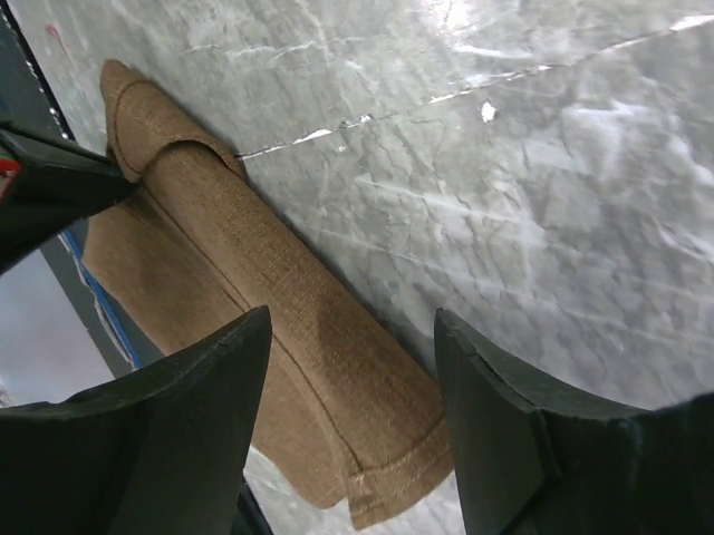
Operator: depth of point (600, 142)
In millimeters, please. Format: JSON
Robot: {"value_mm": 134}
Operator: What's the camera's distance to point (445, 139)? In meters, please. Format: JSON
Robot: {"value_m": 0.158}
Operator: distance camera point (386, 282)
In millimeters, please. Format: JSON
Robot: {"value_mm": 199}
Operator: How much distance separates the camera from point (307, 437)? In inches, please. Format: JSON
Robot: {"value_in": 10.6}
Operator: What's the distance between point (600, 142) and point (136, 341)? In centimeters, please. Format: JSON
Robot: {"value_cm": 34.4}
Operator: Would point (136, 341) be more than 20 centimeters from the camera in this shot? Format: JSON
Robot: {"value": true}
